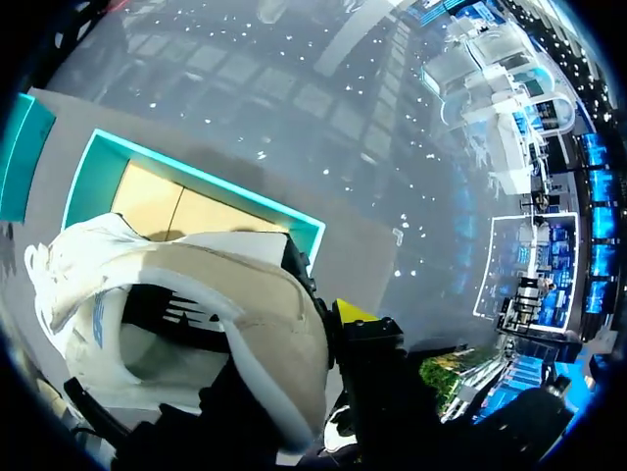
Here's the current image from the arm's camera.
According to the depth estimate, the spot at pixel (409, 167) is 53.9 cm from the camera.
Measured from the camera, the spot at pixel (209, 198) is 32.6 cm away.
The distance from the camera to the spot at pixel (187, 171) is 20.1 cm.
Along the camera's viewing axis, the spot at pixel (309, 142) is 41.3 cm out.
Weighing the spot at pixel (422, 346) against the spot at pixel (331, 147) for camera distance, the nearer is the spot at pixel (331, 147).
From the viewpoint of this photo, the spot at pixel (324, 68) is 43.1 cm away.
